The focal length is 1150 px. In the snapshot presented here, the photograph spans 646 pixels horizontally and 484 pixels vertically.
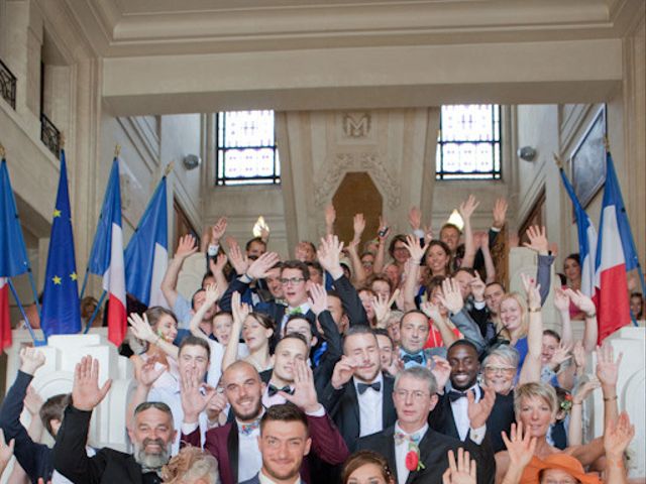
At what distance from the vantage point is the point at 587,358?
6777mm

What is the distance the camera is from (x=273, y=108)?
45.3ft

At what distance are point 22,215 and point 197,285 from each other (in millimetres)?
1947

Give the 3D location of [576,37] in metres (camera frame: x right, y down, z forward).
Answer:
(2.88, -2.32, 13.04)

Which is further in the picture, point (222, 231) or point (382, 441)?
point (222, 231)

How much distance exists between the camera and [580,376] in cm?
645

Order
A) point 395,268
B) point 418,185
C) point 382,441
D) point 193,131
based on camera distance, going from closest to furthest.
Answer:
point 382,441, point 395,268, point 418,185, point 193,131

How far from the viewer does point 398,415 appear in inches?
198

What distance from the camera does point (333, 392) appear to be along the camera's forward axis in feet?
17.2

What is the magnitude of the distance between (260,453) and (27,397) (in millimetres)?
1635

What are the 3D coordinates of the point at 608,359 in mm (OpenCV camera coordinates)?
(1378, 568, 5562)

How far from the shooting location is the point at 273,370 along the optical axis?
5.45 metres

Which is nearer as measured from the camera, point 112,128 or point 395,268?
point 395,268

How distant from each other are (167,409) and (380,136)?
34.9 feet

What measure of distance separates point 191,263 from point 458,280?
4.53m

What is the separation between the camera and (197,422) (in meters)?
5.06

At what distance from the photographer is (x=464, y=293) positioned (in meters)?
7.64

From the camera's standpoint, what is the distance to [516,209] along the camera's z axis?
19.7m

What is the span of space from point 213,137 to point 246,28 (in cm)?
807

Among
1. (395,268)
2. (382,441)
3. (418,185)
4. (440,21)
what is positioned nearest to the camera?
(382,441)

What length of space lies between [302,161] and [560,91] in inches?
146

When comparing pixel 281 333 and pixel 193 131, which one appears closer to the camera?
pixel 281 333

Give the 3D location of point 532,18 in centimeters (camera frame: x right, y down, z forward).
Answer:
(233, -249, 1283)
